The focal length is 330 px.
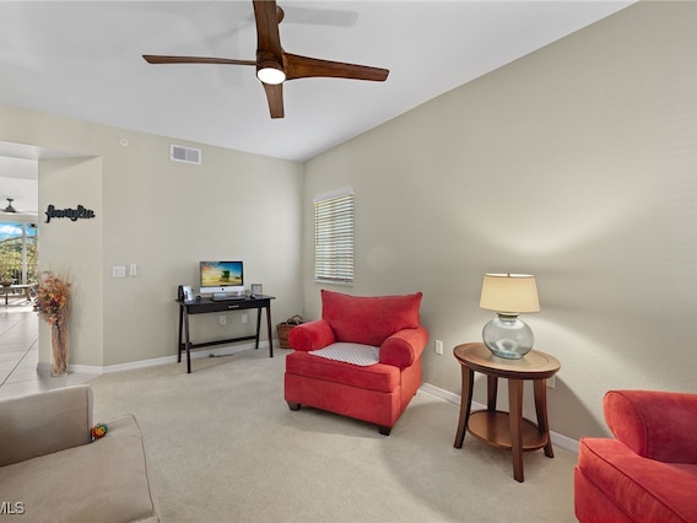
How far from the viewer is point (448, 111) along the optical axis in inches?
119

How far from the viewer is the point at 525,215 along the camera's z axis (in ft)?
8.21

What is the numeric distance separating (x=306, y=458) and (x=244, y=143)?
359 centimetres

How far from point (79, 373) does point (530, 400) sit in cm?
435

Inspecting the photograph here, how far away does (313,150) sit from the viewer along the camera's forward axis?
14.8 feet

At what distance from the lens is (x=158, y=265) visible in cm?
389

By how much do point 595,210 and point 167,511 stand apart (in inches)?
115

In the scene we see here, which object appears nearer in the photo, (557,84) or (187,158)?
(557,84)

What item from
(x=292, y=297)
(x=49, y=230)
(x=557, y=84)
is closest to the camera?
(x=557, y=84)

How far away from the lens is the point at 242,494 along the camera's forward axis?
175cm

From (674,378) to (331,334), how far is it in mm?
2230

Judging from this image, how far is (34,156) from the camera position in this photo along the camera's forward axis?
343 cm

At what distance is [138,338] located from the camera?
3.75 m

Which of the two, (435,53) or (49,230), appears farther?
(49,230)

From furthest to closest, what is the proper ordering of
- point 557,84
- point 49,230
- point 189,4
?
point 49,230 > point 557,84 > point 189,4

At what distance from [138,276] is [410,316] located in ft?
10.2

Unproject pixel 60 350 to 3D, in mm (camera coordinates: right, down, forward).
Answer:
(-3093, 953, 3432)

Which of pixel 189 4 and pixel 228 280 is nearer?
pixel 189 4

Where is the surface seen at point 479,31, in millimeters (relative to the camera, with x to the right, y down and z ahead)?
(837, -1487, 2203)

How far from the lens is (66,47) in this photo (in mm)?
2222

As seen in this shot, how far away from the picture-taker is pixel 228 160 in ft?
14.3

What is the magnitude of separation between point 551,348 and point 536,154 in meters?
1.36

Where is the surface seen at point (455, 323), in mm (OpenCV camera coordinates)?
(920, 536, 2943)
